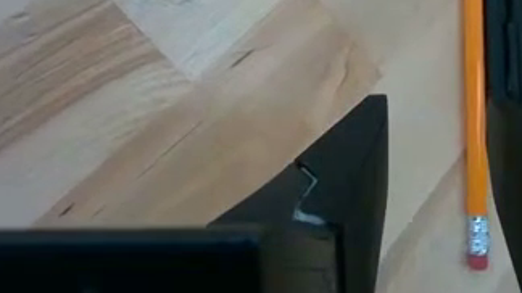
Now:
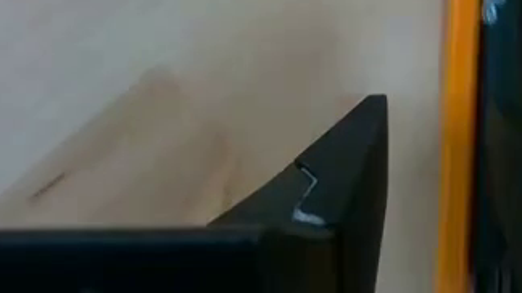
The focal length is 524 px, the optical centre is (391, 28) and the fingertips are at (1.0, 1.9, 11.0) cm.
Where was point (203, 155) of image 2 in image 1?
[332, 43]
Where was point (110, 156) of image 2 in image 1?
[276, 42]
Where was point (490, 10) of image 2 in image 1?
out of view
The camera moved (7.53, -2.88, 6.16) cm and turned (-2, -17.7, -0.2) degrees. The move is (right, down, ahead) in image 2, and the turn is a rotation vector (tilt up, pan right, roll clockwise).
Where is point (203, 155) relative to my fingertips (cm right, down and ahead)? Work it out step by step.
In image 1: (332, 43)
Lens distortion: small
With the camera's turn undone = (332, 43) rotated by (2, 17.7, 0.2) degrees = (495, 25)
Disparity in x = 495 - 203 = 292 px
Pixels from centre = 495 - 391 = 104 px
Depth = (focal length * move right - pixels from centre * move ahead) / disparity = (524 * 7.53 - 104 * 6.16) / 292 = (3945.72 - 640.64) / 292 = 3305.08 / 292 = 11.3 cm
Right of the camera = (x - centre x) * depth / focal length = (203 - 391) * 11.3 / 524 = -4.1 cm
Down from the camera = (y - centre y) * depth / focal length = (155 - 28) * 11.3 / 524 = 2.7 cm
From the fingertips = (right, down, depth) - fingertips = (-4.1, 2.7, 11.3) - (1.0, 1.9, 11.0) = (-5.1, 0.8, 0.3) cm
Between the fingers? no
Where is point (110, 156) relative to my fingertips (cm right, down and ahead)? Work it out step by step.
In image 1: (276, 42)
Lens distortion: small
With the camera's turn undone = (276, 42) rotated by (2, 17.7, 0.2) degrees = (440, 23)
Disparity in x = 440 - 110 = 330 px
Pixels from centre = 440 - 391 = 49 px
Depth = (focal length * move right - pixels from centre * move ahead) / disparity = (524 * 7.53 - 49 * 6.16) / 330 = (3945.72 - 301.84) / 330 = 3643.88 / 330 = 11.0 cm
Right of the camera = (x - centre x) * depth / focal length = (110 - 391) * 11.0 / 524 = -5.9 cm
Down from the camera = (y - centre y) * depth / focal length = (156 - 28) * 11.0 / 524 = 2.7 cm
From the fingertips = (right, down, depth) - fingertips = (-5.9, 2.7, 11.0) - (1.0, 1.9, 11.0) = (-6.9, 0.8, 0.0) cm
Between the fingers? no
